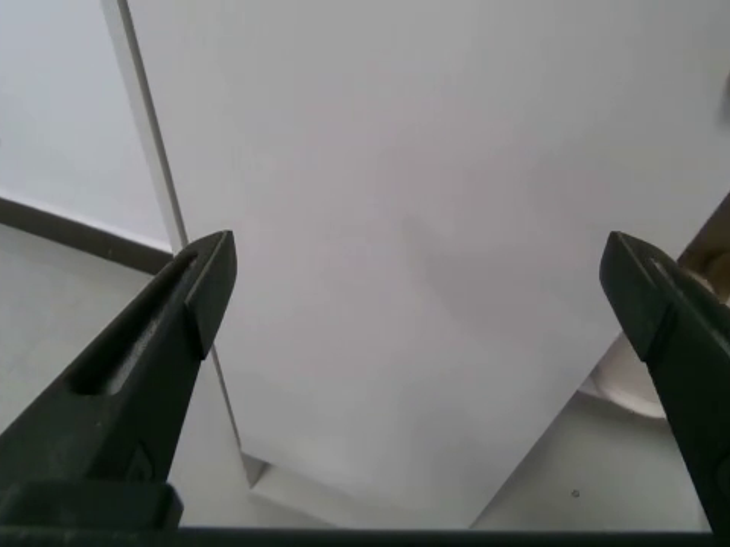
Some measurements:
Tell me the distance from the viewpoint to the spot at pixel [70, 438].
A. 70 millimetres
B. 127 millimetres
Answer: A
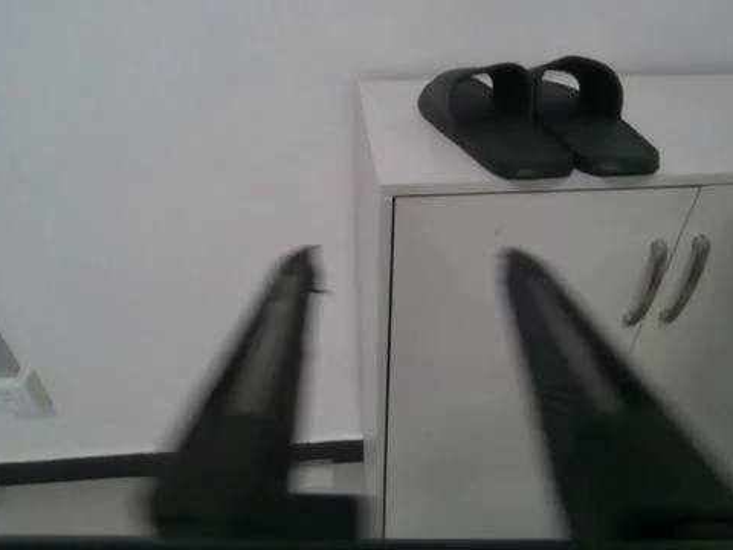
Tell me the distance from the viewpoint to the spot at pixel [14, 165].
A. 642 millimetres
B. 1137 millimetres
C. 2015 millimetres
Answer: A
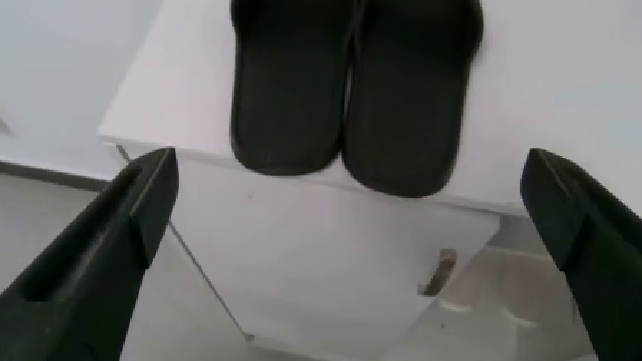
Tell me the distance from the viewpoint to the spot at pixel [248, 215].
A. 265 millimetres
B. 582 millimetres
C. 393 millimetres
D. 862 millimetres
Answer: C
